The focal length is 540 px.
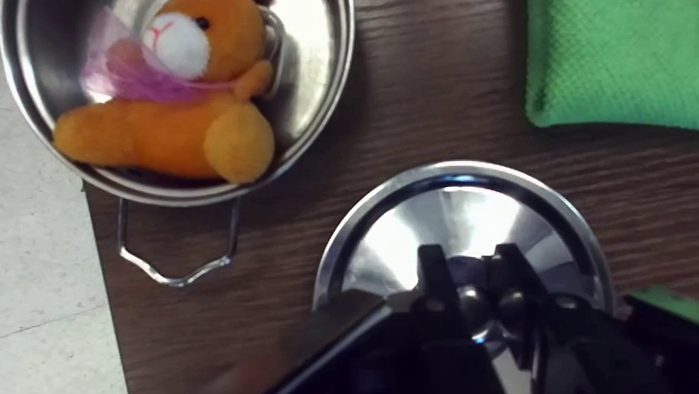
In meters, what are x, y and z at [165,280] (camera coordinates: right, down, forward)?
(-0.063, 0.029, 0.192)

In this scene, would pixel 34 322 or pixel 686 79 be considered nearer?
pixel 686 79

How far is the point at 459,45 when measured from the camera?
7.19 inches

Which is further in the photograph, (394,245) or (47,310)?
(47,310)

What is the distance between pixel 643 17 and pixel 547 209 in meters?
0.06

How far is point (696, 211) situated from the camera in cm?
17.7

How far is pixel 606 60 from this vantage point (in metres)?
0.15

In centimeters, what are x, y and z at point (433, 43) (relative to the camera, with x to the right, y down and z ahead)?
(2.8, -5.1, 18.4)

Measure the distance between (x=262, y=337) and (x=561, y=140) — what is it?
0.12 meters

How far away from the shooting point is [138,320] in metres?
0.20

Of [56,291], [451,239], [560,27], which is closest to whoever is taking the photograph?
[560,27]

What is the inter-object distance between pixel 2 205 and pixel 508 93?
1031mm

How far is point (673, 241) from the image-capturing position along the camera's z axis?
0.18 m

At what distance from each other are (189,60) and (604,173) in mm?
136

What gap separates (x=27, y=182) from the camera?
97.5cm

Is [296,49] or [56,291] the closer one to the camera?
[296,49]

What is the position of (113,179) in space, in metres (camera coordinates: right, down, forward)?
(-0.069, -0.005, 0.166)

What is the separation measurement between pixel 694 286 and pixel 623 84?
0.253ft

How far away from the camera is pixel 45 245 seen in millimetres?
975

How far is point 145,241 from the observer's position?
19.5 cm

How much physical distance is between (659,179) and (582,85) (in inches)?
2.02

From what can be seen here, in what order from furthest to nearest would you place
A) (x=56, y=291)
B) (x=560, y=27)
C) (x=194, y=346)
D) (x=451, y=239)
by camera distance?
(x=56, y=291) → (x=194, y=346) → (x=451, y=239) → (x=560, y=27)

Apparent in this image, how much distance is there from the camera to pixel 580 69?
153mm
